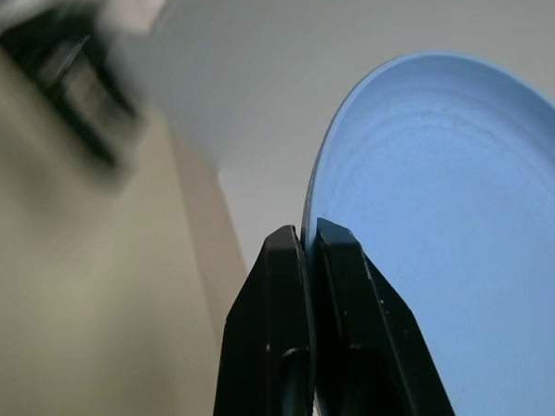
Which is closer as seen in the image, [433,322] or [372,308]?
[372,308]

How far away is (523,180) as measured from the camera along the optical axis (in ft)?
0.572

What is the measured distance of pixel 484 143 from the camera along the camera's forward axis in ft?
0.551

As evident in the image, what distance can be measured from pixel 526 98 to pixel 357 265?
0.490 ft

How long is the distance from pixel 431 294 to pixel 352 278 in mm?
71

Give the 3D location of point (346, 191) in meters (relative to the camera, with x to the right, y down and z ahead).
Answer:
(0.023, -0.005, 0.122)

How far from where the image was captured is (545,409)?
0.415 ft

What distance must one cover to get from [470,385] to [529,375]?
30mm

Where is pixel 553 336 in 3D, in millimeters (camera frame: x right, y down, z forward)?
(107, 50, 143)

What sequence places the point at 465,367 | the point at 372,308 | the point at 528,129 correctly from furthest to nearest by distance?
the point at 528,129 → the point at 465,367 → the point at 372,308

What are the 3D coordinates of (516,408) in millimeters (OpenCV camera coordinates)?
(79, 67, 122)

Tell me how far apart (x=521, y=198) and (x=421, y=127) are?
6.4cm

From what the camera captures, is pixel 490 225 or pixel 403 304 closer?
pixel 403 304

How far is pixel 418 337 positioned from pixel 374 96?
3.55 inches

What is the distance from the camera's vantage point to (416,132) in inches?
5.89

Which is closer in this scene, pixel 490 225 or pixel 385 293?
pixel 385 293

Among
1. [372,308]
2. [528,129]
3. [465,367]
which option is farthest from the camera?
[528,129]

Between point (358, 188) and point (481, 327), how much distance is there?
6.7cm

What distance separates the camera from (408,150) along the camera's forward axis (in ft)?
0.477

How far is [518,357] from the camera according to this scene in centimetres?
13.3

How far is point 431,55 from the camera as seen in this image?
143 mm

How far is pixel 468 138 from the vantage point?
16.4 centimetres

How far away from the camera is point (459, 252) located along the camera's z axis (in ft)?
0.457
